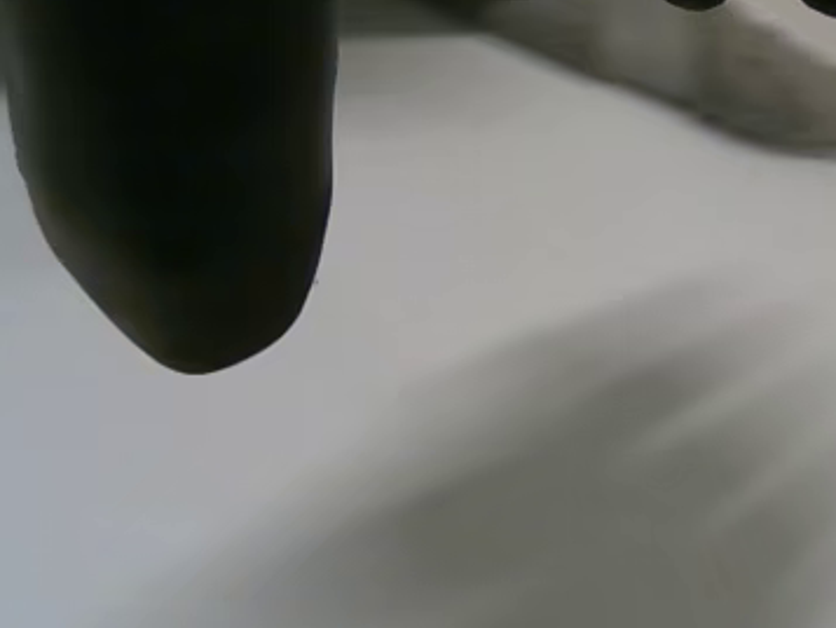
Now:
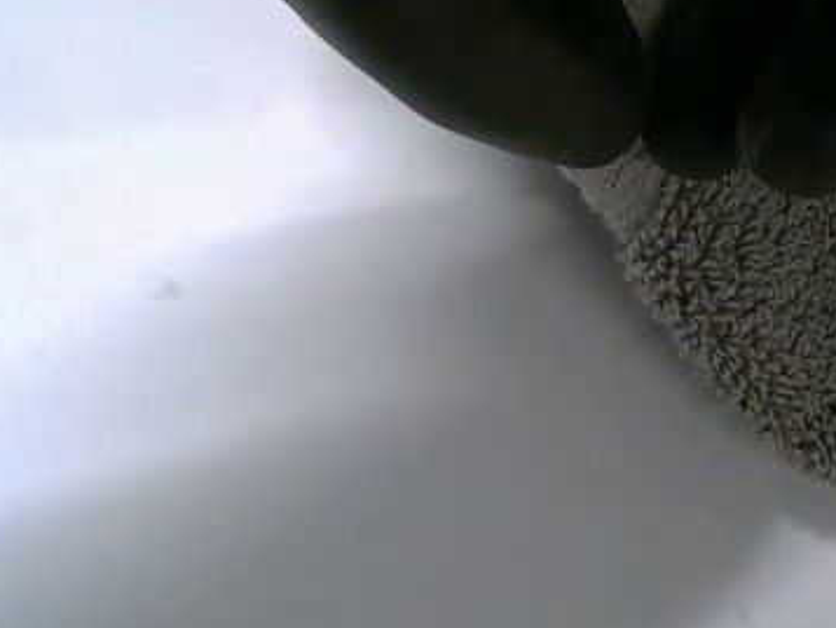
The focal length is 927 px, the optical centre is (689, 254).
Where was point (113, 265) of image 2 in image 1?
out of view
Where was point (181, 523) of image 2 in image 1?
out of view
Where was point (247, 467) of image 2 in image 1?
out of view
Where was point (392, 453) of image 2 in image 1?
out of view
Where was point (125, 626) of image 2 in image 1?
out of view
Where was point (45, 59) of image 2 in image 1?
out of view
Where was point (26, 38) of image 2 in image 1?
out of view
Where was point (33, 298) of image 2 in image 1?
out of view
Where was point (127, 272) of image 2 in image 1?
out of view
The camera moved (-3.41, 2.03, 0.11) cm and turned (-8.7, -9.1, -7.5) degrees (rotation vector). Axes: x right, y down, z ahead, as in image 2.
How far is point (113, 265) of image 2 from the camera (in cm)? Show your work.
Same point in image 1: out of view, so can't triangulate
Depth by eye ≈ 13.4 cm
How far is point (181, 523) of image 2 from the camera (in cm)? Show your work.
Same point in image 1: out of view, so can't triangulate
Depth by eye ≈ 11.8 cm
